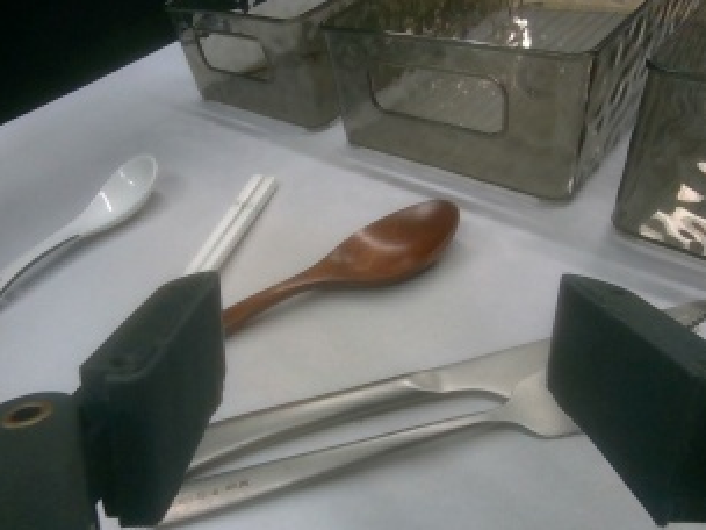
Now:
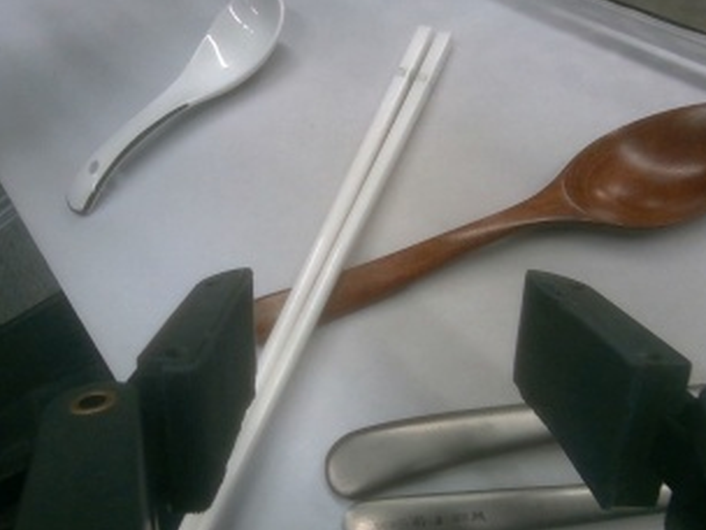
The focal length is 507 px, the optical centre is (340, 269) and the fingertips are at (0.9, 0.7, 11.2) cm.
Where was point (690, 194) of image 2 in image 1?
[410, 256]
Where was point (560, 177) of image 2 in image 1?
[331, 254]
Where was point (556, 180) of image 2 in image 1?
[328, 256]
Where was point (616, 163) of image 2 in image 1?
[367, 243]
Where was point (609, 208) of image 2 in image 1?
[362, 271]
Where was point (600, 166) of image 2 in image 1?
[359, 245]
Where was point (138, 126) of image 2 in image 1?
[37, 251]
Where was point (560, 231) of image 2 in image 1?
[330, 291]
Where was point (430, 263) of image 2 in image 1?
[242, 319]
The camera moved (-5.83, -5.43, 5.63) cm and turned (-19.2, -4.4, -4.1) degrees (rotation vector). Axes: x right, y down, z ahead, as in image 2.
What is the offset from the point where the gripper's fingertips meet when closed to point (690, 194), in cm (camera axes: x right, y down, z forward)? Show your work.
Match in image 1: (410, 256)
Lens distortion: small
Corrected for the turn = (410, 256) rotated by (19.2, 4.4, 4.1) degrees = (464, 83)
Parallax in x = 464 - 690 = -226 px
Pixels from centre = 464 - 340 = 124 px
Depth = (focal length * move right - pixels from centre * move ahead) / parallax = (507 * (-5.83) - 124 * 5.63) / (-226) = (-2955.81 - 698.12) / (-226) = -3653.93 / (-226) = 16.2 cm
Right of the camera = (x - centre x) * depth / focal length = (690 - 340) * 16.2 / 507 = 11.2 cm
Down from the camera = (y - centre y) * depth / focal length = (194 - 269) * 16.2 / 507 = -2.4 cm
From the fingertips = (right, down, depth) - fingertips = (11.2, -2.4, 16.2) - (0.9, 0.7, 11.2) = (10.3, -3.1, 5.0) cm
Between the fingers? no
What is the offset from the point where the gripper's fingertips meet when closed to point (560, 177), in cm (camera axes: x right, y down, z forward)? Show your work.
Match in image 1: (331, 254)
Lens distortion: small
Corrected for the turn = (331, 254) rotated by (19.2, 4.4, 4.1) degrees = (379, 76)
Parallax in x = 379 - 560 = -181 px
Pixels from centre = 379 - 340 = 39 px
Depth = (focal length * move right - pixels from centre * move ahead) / parallax = (507 * (-5.83) - 39 * 5.63) / (-181) = (-2955.81 - 219.57) / (-181) = -3175.38 / (-181) = 17.5 cm
Right of the camera = (x - centre x) * depth / focal length = (560 - 340) * 17.5 / 507 = 7.6 cm
Down from the camera = (y - centre y) * depth / focal length = (177 - 269) * 17.5 / 507 = -3.2 cm
From the fingertips = (right, down, depth) - fingertips = (7.6, -3.2, 17.5) - (0.9, 0.7, 11.2) = (6.7, -3.9, 6.3) cm
Between the fingers? no
